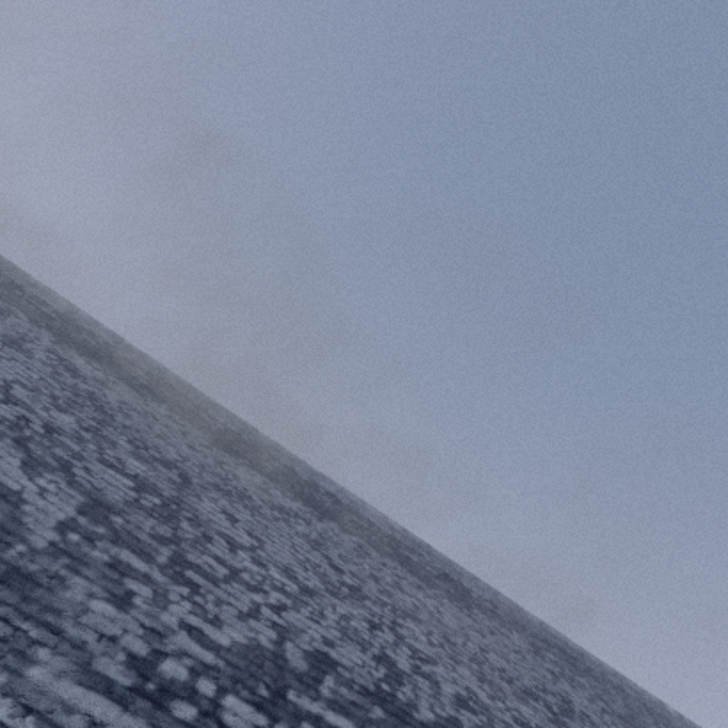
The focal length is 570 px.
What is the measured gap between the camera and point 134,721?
479 cm

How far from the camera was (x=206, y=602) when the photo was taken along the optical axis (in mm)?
6687

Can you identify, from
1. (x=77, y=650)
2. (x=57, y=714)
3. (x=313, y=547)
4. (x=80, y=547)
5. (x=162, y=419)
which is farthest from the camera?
(x=162, y=419)

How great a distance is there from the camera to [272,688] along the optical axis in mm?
6020

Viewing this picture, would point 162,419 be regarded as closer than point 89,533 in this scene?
No

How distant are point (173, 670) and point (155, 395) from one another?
652cm

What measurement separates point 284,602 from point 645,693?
31.2ft

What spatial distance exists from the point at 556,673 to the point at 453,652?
10.0 ft

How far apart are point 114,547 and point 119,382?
4746mm

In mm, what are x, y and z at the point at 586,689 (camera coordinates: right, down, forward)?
(4444, 6511, 10636)

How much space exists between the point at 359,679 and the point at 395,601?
248 cm

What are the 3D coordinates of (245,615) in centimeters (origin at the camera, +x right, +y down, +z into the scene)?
(-142, 310, 688)

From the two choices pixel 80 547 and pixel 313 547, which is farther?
pixel 313 547

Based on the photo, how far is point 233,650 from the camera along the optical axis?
6.21m

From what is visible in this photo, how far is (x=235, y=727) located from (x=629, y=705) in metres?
9.68

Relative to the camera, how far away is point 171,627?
237 inches

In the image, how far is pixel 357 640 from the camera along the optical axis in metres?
7.73

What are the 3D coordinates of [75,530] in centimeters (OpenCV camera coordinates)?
(-323, 191, 657)

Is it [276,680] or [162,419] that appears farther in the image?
[162,419]

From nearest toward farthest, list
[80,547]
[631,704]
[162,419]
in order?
[80,547], [162,419], [631,704]

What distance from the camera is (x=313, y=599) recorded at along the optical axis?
26.3ft

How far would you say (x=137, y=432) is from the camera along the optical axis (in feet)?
31.2

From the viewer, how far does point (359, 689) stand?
6.79 meters
